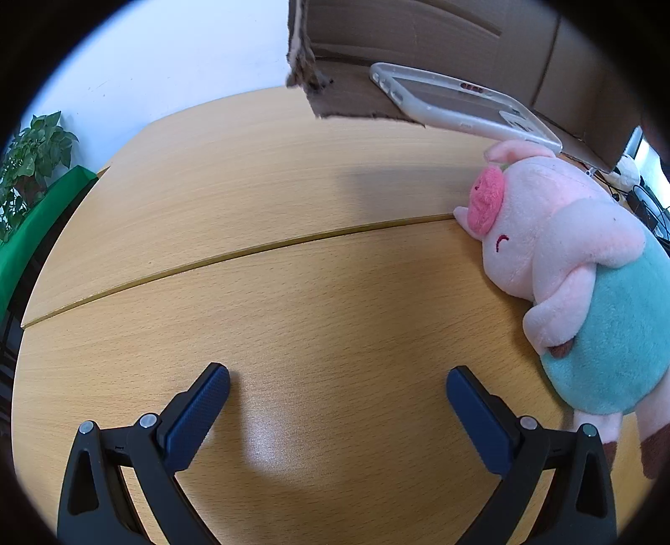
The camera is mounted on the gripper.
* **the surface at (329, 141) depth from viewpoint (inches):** 10
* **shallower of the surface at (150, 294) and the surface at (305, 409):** surface at (305, 409)
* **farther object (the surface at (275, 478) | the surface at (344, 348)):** surface at (344, 348)
